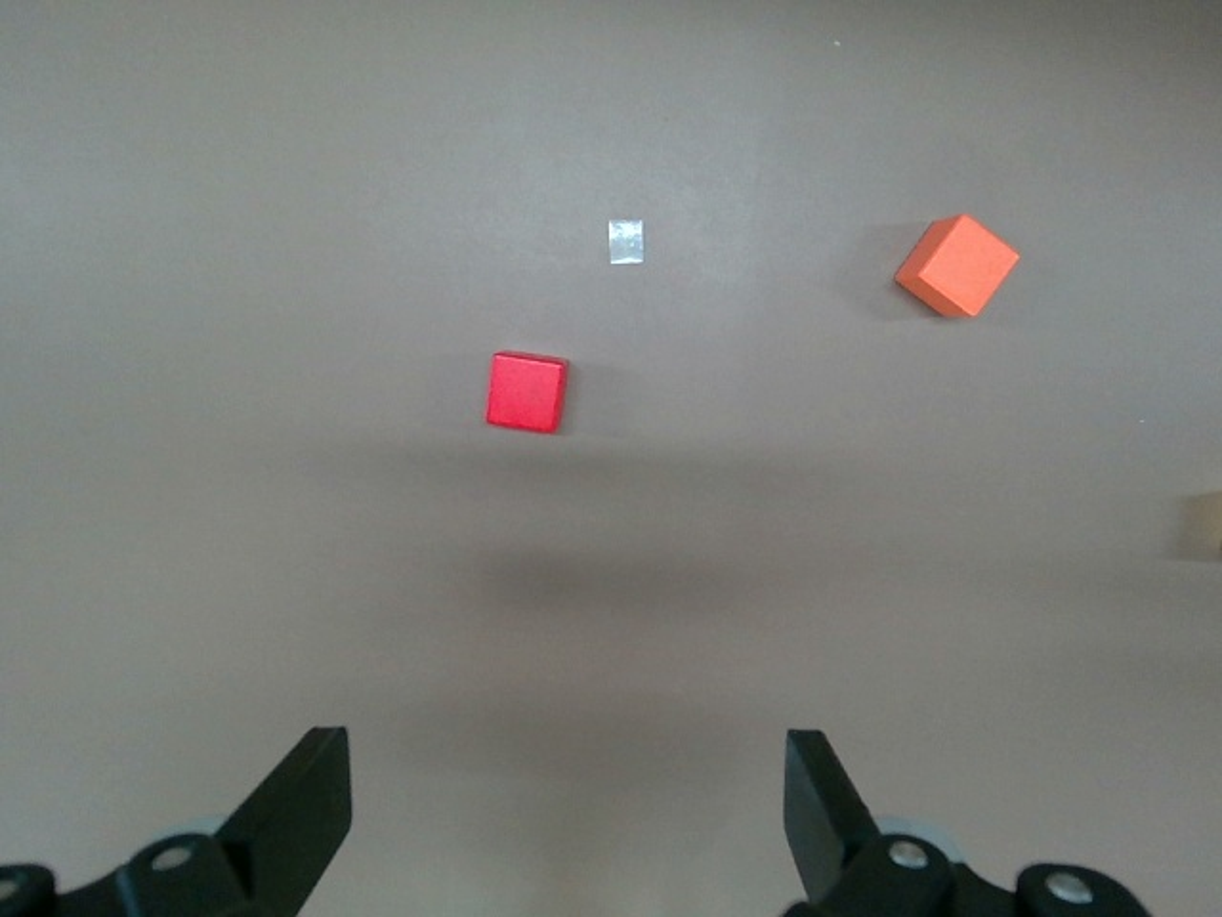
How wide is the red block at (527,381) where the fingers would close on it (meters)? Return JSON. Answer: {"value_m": 0.052}
